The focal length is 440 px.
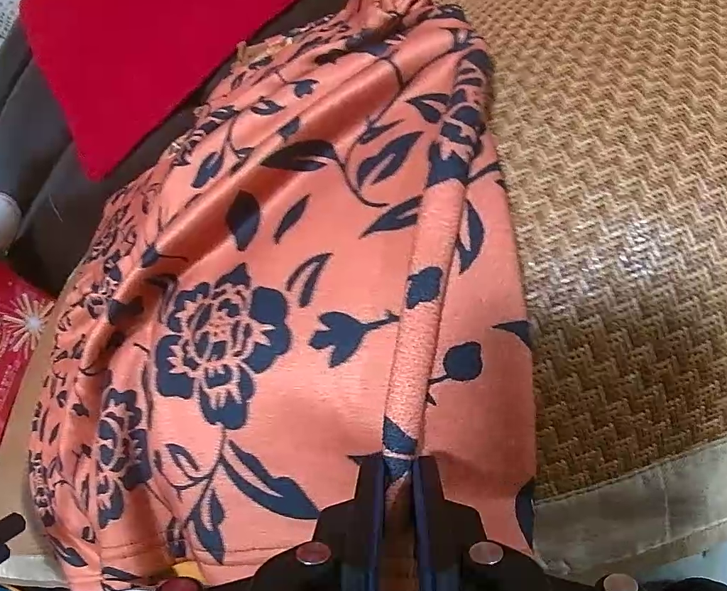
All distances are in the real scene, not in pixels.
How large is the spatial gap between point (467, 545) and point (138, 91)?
665mm

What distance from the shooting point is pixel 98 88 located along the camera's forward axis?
528 millimetres

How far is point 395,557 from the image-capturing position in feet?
0.327

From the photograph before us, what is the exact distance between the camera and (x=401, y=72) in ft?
0.644

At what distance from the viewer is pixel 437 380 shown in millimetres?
125

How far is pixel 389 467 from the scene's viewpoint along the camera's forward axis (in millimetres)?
111

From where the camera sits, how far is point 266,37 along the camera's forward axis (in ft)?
1.550

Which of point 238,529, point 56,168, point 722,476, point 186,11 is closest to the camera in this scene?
point 722,476

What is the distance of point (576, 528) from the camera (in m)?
0.110

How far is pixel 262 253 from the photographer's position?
0.184m

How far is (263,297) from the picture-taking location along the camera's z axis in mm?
170

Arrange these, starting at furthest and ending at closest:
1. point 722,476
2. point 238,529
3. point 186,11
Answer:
point 186,11, point 238,529, point 722,476

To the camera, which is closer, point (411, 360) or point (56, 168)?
point (411, 360)

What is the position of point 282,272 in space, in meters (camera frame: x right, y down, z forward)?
(-0.032, -0.009, 0.172)

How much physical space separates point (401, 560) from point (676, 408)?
0.090 m

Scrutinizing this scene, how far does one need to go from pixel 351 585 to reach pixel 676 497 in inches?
4.00

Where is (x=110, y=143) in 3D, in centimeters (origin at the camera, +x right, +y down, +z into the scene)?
(-38.8, -24.4, 56.4)

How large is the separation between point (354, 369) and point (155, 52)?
1.941 feet

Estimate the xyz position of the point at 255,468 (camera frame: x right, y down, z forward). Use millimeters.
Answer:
(-38, 60, 142)

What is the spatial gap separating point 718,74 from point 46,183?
2.873 feet

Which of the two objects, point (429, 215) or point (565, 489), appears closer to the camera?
point (565, 489)

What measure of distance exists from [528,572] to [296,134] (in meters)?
0.196

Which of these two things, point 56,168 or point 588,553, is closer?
point 588,553
